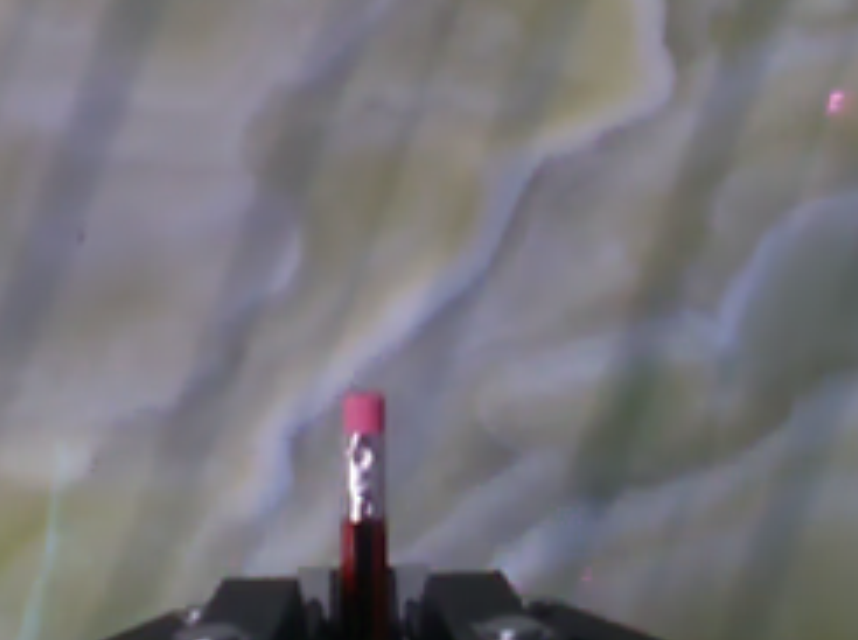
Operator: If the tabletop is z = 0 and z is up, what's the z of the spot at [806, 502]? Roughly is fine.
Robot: roughly 0.00 metres
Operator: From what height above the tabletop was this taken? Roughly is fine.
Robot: roughly 0.31 metres
